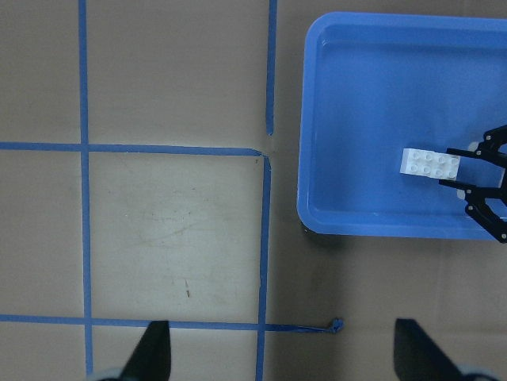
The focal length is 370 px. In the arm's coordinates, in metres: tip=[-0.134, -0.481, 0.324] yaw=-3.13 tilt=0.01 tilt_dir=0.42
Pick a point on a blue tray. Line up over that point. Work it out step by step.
Blue tray: pixel (394, 82)
Going straight down, the gripper lands at: (267, 207)
Gap right in the picture ≈ 0.164 m
Gap up in the picture ≈ 0.159 m
Picture right, in the arm's axes = (cos(yaw), sin(yaw)) = (cos(-3.13), sin(-3.13)) = (-1.000, -0.012)
Picture up, in the arm's axes = (-sin(yaw), cos(yaw)) = (0.012, -1.000)
Move = gap right × picture right + gap up × picture up = 0.164 × (-1.000, -0.012) + 0.159 × (0.012, -1.000) = (-0.162, -0.161) m
Goal = tip + move = (-0.134, -0.481) + (-0.162, -0.161) = (-0.296, -0.642) m
Length of the move = √((-0.162)² + (-0.161)²) = 0.228 m
Lined up already (within 0.02 m)? 0.228 ≥ 0.02, so no
